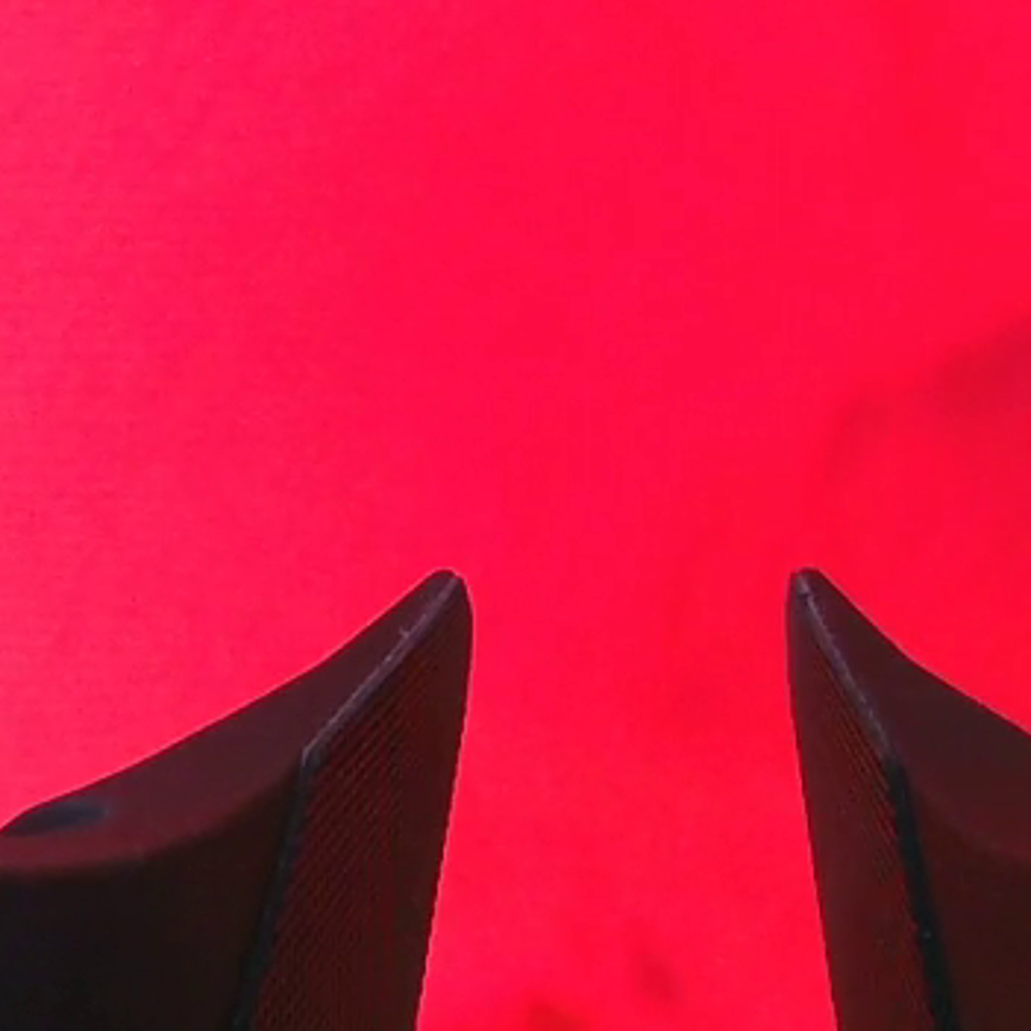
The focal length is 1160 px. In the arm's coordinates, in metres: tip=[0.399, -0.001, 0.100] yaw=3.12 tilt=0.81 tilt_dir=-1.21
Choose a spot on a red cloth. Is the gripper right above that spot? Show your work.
Red cloth: at (632, 174)
Going straight down, the gripper lands at: (801, 485)
Error right in the image ≈ -0.034 m
Error up in the image ≈ 0.062 m
Image right, in the arm's axes = (cos(yaw), sin(yaw)) = (cos(3.12), sin(3.12)) = (-1.000, 0.022)
Image up, in the arm's axes = (-sin(yaw), cos(yaw)) = (-0.022, -1.000)
Move = error right · image right + error up · image up = -0.034 · (-1.000, 0.022) + 0.062 · (-0.022, -1.000) = (0.033, -0.063) m
New position = tip + move = (0.399, -0.001) + (0.033, -0.063) = (0.432, -0.064) m
Distance to move = √(0.033² + (-0.063)²) = 0.071 m
Lined up (within 0.02 m)? 0.071 ≥ 0.02, so no
